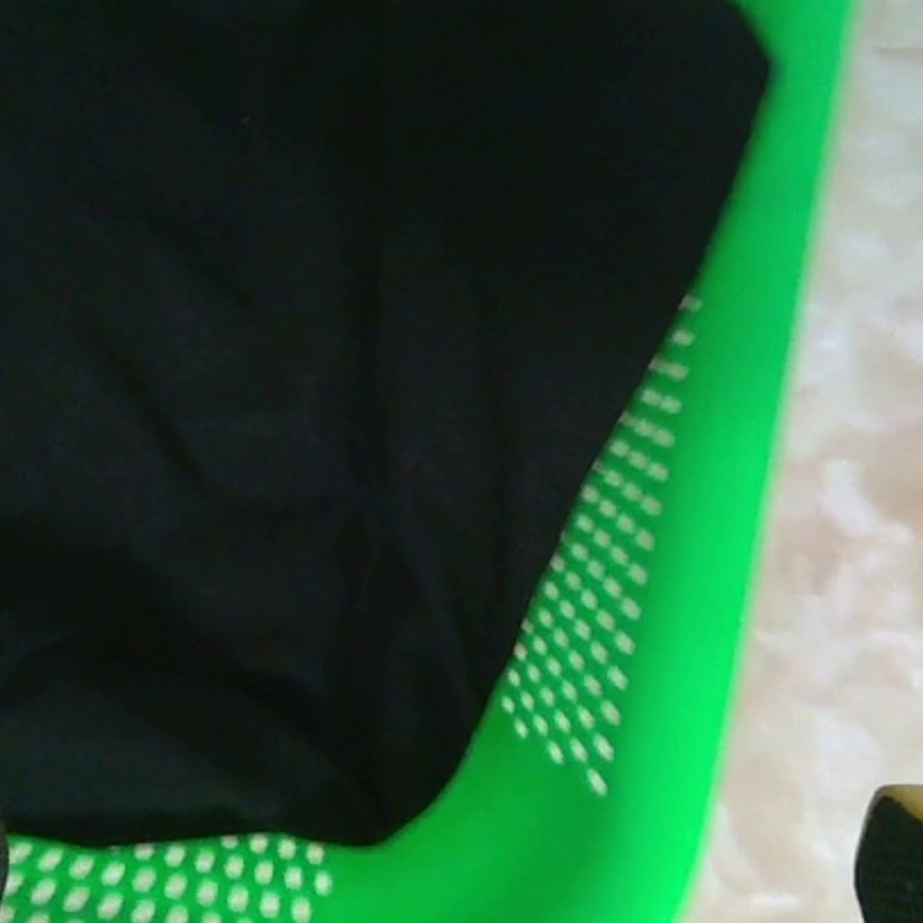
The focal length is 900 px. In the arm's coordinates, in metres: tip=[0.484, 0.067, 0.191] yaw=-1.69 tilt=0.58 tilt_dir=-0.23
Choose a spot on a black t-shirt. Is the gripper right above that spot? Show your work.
Black t-shirt: at (210, 355)
Going straight down, the gripper lands at: (389, 699)
Error right in the picture ≈ -0.044 m
Error up in the picture ≈ 0.081 m
Picture right, in the arm's axes = (cos(yaw), sin(yaw)) = (cos(-1.69), sin(-1.69)) = (-0.119, -0.993)
Picture up, in the arm's axes = (-sin(yaw), cos(yaw)) = (0.993, -0.119)
Move = error right * picture right + error up * picture up = -0.044 * (-0.119, -0.993) + 0.081 * (0.993, -0.119) = (0.086, 0.034) m
Goal = tip + move = (0.484, 0.067) + (0.086, 0.034) = (0.570, 0.101) m
Distance to move = sqrt(0.086^2 + 0.034^2) = 0.092 m
Lined up (within 0.02 m)? 0.092 >= 0.02, so no
